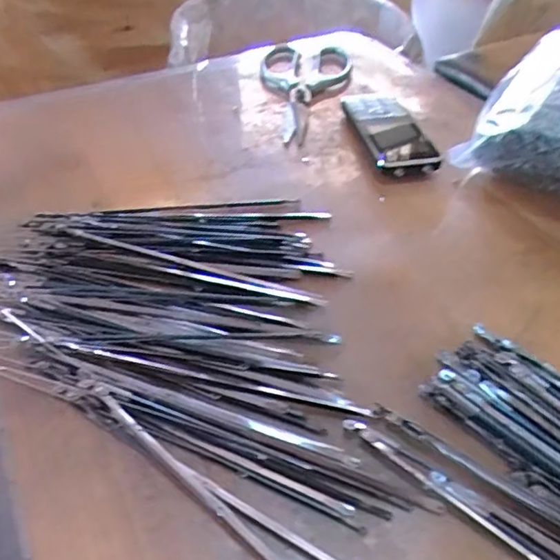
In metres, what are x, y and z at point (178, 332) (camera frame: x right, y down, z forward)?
(-0.057, 0.029, 0.307)

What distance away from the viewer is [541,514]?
9.22 inches

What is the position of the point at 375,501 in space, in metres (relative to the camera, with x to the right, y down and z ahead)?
(0.043, 0.100, 0.246)

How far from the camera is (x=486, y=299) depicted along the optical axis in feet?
1.111

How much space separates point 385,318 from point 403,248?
0.071 meters

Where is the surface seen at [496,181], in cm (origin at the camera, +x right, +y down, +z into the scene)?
(17.3, -7.9, 43.4)

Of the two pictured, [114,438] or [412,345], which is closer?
[114,438]

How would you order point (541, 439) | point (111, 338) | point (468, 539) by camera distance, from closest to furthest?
point (468, 539) → point (541, 439) → point (111, 338)

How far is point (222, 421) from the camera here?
273mm

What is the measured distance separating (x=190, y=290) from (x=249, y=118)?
9.25 inches

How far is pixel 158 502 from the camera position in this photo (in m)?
0.249

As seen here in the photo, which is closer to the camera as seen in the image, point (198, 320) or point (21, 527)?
point (21, 527)

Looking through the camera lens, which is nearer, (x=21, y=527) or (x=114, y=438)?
(x=21, y=527)

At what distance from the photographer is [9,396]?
0.947 feet

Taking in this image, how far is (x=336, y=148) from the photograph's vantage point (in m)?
0.477

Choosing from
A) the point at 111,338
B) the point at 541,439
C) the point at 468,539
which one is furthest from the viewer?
the point at 111,338

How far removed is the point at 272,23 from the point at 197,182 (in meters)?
0.677

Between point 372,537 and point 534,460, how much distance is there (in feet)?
0.279

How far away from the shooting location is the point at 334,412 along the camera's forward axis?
27.8 centimetres

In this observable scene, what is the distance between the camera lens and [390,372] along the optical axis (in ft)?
0.986

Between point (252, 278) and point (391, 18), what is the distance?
630 mm

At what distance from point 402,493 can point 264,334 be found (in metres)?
0.113

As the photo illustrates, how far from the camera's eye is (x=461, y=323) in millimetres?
325
